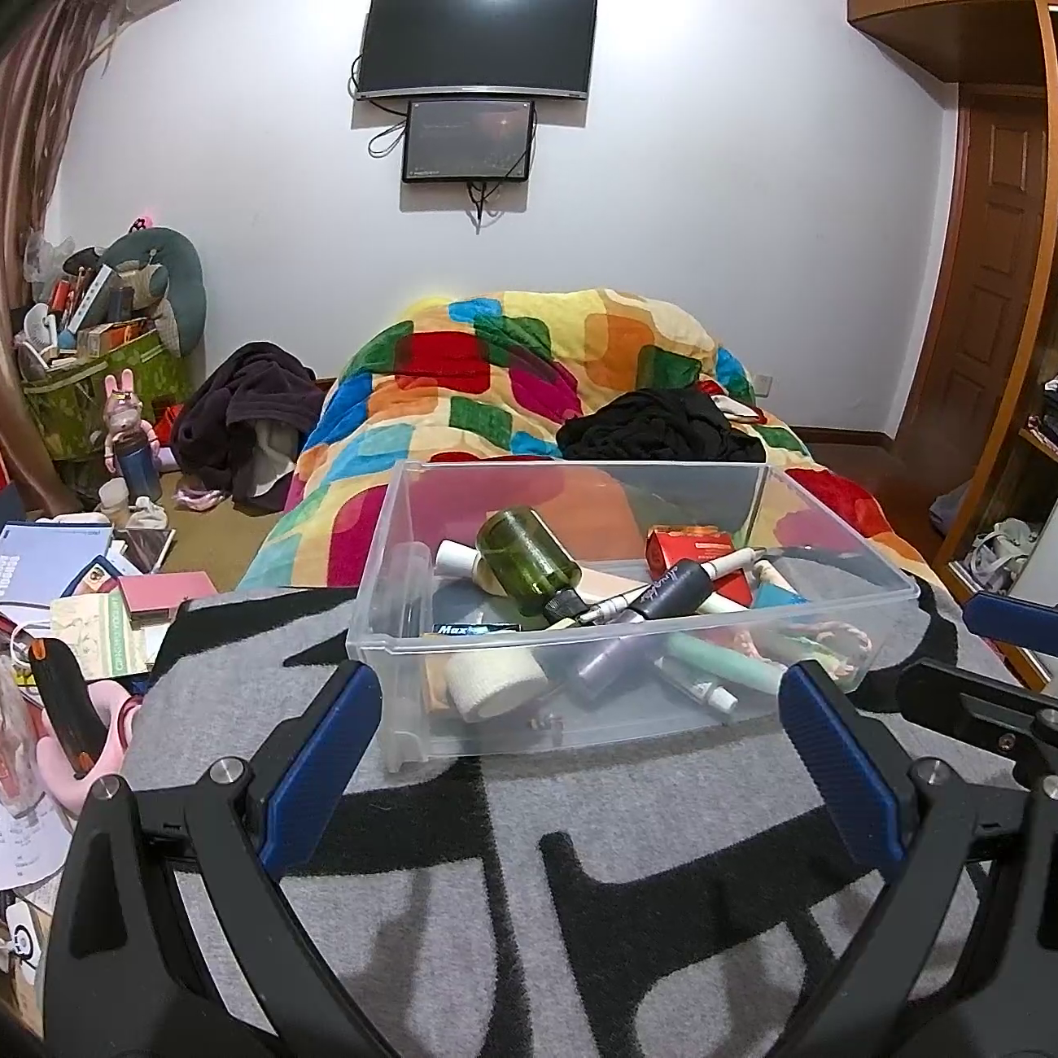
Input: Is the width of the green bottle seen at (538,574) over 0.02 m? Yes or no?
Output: yes
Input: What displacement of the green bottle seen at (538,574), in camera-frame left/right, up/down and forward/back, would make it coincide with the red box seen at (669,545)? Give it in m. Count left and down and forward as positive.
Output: (-0.079, -0.013, +0.052)
